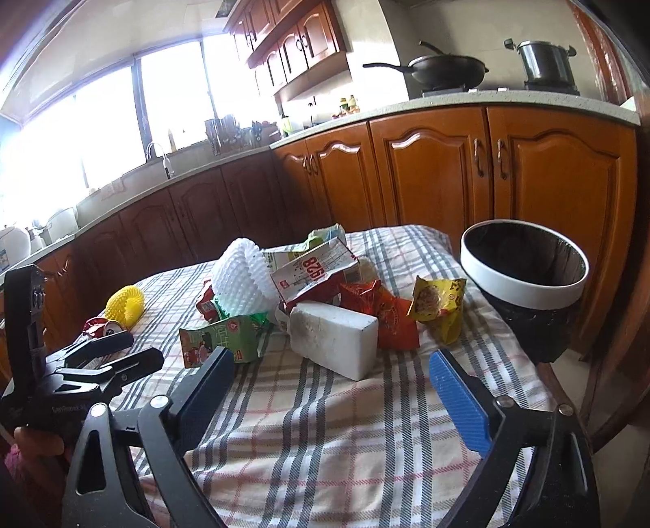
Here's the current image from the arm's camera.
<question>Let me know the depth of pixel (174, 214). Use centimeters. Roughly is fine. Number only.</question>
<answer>127</answer>
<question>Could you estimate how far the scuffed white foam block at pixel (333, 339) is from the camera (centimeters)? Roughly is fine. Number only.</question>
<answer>20</answer>
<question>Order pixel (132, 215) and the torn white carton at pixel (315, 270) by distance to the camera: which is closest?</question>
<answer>torn white carton at pixel (315, 270)</answer>
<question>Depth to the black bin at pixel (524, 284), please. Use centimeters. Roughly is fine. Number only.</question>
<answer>20</answer>
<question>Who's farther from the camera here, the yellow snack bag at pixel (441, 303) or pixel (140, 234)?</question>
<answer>pixel (140, 234)</answer>
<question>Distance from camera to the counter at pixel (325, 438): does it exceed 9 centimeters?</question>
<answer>yes</answer>
